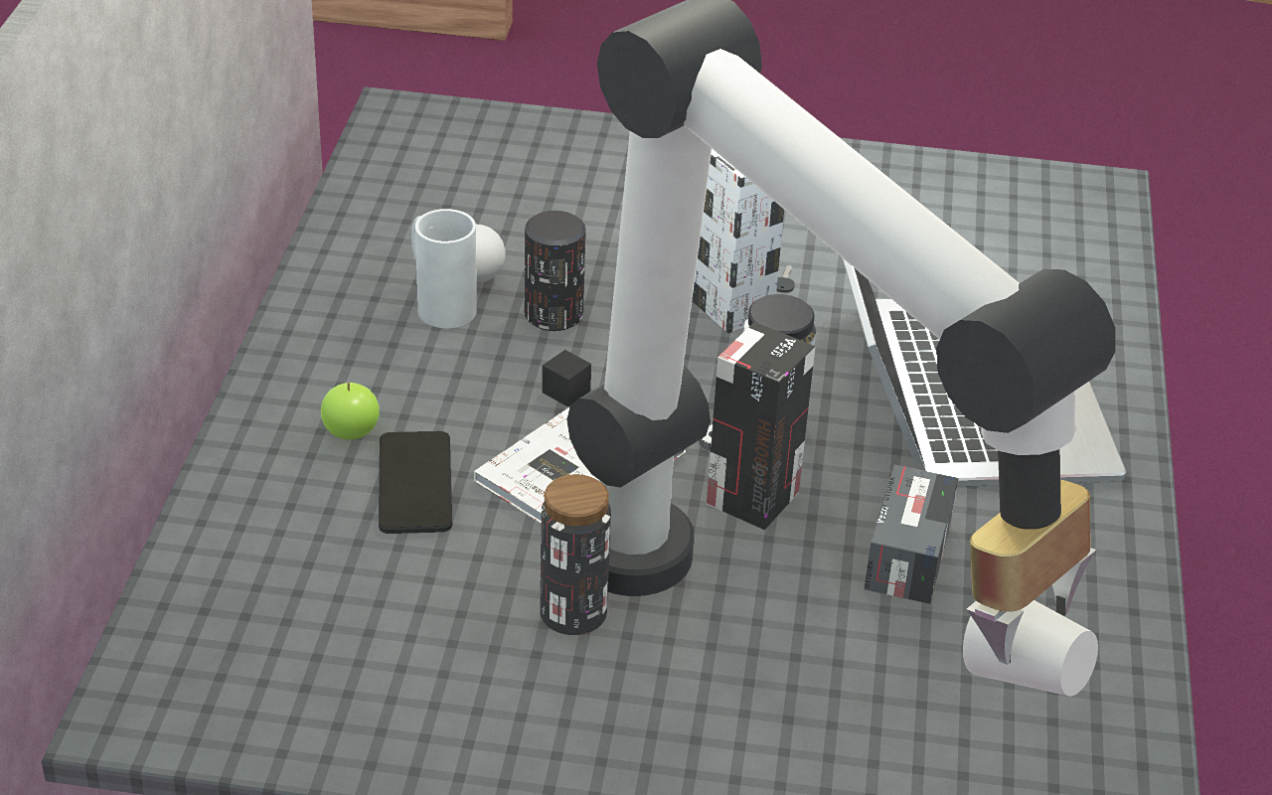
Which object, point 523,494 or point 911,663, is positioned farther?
point 523,494

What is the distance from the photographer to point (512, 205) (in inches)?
101.19

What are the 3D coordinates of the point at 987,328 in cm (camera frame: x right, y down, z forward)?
(25.2, -4.9, 153.4)

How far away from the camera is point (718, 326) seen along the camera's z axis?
2.396 meters

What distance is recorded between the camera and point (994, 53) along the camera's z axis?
4.227 m

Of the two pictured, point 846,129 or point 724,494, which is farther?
point 846,129

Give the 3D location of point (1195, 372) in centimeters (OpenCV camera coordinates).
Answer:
(89.9, -4.1, 344.0)

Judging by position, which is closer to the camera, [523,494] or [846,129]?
[523,494]

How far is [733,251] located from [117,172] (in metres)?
0.657

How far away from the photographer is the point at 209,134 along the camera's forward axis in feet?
7.727

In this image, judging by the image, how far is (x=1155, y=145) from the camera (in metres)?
3.977

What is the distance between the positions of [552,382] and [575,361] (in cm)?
3.4

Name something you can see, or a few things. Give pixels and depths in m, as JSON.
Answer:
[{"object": "jar", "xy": [574, 555], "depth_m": 1.936}, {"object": "cube", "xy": [566, 378], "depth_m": 2.252}]

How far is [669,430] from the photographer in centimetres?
195.4

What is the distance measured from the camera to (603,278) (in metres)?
2.459

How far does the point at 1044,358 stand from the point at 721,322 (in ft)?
2.888

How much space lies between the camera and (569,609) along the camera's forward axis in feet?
6.494

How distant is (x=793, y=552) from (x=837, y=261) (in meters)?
0.508
